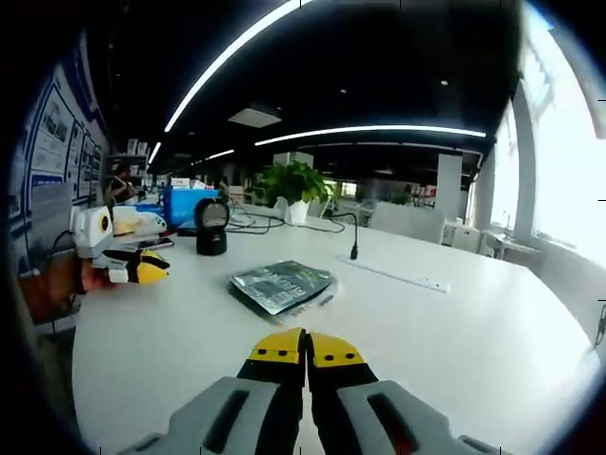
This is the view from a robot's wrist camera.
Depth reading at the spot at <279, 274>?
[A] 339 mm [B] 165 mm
[A] 339 mm
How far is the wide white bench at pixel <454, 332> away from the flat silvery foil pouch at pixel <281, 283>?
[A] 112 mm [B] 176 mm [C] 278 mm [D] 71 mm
[C] 278 mm
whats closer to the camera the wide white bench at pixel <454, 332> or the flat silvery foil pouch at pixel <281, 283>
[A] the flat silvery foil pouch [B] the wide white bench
[B] the wide white bench
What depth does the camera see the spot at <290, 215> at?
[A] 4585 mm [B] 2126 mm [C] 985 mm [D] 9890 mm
[C] 985 mm
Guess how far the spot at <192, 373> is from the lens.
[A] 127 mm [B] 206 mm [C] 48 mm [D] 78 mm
[A] 127 mm
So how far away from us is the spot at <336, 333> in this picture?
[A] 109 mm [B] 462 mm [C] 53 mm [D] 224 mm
[D] 224 mm
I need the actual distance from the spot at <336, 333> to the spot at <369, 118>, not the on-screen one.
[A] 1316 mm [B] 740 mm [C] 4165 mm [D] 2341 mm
[C] 4165 mm
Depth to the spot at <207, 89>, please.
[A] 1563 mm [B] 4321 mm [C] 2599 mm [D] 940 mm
[C] 2599 mm
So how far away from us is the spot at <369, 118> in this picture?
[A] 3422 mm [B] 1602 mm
[A] 3422 mm
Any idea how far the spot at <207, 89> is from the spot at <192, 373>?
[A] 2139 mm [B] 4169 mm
[B] 4169 mm
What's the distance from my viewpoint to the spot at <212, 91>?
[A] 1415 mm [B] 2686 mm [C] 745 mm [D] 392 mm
[B] 2686 mm
